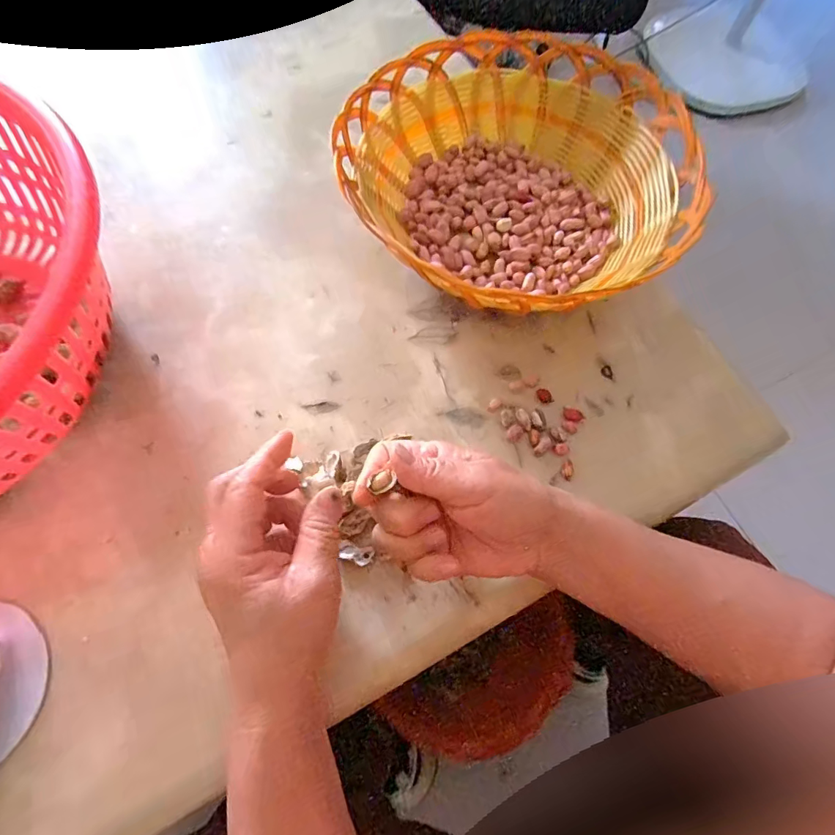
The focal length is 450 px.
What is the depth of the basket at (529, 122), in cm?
36.0
